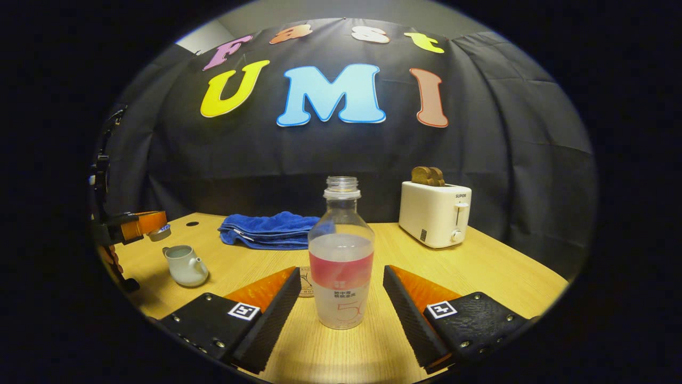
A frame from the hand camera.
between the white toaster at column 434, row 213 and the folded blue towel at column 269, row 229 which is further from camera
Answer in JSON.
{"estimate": "folded blue towel"}
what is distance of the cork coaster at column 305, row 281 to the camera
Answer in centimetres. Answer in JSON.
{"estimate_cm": 25.5}
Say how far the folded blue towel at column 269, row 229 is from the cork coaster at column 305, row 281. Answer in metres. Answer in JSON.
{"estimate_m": 0.216}
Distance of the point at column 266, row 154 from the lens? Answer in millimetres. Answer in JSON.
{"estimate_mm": 551}
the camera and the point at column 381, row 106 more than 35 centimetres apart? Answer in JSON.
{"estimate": true}
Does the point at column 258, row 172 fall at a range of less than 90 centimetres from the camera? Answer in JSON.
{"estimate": true}
